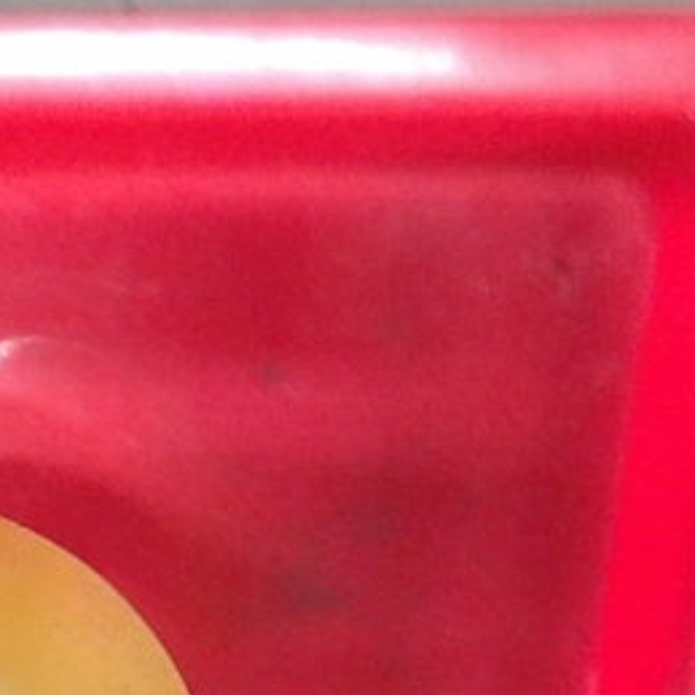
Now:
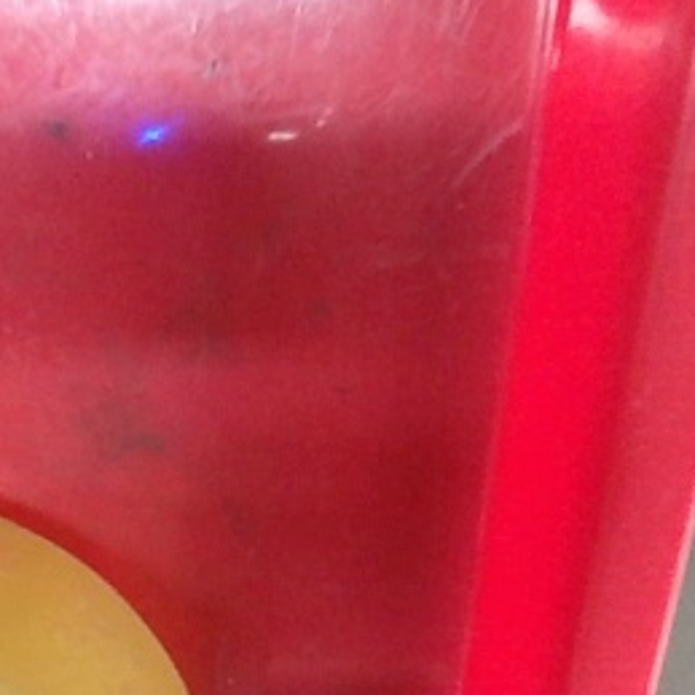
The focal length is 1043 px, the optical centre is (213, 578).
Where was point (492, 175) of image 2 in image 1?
[600, 395]
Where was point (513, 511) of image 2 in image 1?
[616, 650]
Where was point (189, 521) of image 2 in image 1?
[351, 657]
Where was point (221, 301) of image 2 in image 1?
[384, 491]
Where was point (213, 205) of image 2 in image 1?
[380, 420]
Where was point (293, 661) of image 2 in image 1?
out of view
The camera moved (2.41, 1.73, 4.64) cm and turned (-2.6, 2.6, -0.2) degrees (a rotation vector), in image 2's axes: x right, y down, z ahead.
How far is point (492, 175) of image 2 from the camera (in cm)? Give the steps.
Match in image 1: (600, 395)
Lens distortion: small
With the camera's turn undone = (600, 395) rotated by (2.6, -2.6, 0.2) degrees = (551, 350)
Disparity in y = 350 - 175 = 175 px
Pixels from centre = 350 - 578 = -228 px
Depth = (focal length · move down - pixels from centre · move ahead) / disparity = (1043 · 1.73 - (-228) · 4.64) / 175 = (1804.39 - (-1057.92)) / 175 = 2862.31 / 175 = 16.4 cm
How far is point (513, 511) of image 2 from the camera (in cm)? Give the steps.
Match in image 1: (616, 650)
Lens distortion: small
With the camera's turn undone = (616, 650) rotated by (2.6, -2.6, 0.2) degrees = (562, 603)
Disparity in y = 603 - 511 = 92 px
Pixels from centre = 603 - 578 = 25 px
Depth = (focal length · move down - pixels from centre · move ahead) / disparity = (1043 · 1.73 - 25 · 4.64) / 92 = (1804.39 - 116) / 92 = 1688.39 / 92 = 18.4 cm
